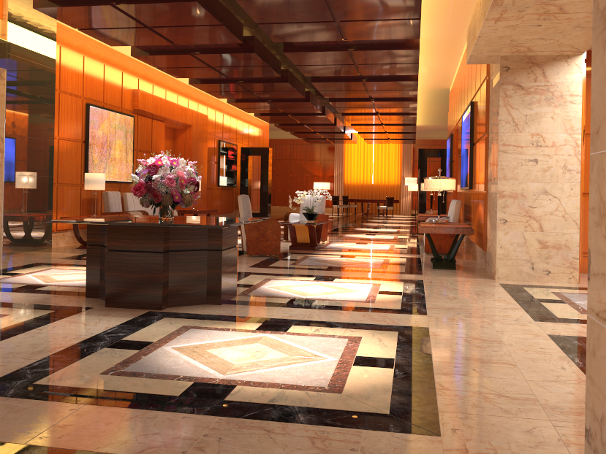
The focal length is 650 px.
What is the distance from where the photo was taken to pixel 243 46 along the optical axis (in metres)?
10.4

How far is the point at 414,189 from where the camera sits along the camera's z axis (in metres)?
31.2

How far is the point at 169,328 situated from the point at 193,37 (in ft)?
19.1

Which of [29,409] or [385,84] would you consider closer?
[29,409]

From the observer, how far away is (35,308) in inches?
215

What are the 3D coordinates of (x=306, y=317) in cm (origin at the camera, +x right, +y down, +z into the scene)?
(3, 74, 535)

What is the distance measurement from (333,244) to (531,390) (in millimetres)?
9247

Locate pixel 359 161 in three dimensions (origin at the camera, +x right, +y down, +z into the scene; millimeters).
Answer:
(2838, -3308, 32648)

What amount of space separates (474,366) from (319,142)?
25.8 metres

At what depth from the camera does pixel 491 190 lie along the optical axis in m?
8.51

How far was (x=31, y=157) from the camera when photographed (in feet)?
32.9

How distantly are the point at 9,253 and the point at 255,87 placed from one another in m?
6.43

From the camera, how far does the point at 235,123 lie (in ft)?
71.0

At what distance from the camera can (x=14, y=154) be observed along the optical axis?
378 inches

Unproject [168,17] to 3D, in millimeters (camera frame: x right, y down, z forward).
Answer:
(-1758, -2745, 8280)

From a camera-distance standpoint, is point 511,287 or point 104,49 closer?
point 511,287

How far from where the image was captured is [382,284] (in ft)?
24.3

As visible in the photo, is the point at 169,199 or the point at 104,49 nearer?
the point at 169,199

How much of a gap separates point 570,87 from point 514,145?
36.8 inches

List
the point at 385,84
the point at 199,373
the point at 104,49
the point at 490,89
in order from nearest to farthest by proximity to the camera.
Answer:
the point at 199,373
the point at 490,89
the point at 104,49
the point at 385,84

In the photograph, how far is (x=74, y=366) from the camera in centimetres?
375

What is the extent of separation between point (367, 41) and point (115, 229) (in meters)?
5.86

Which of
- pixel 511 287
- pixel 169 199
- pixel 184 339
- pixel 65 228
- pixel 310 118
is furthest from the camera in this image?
pixel 310 118
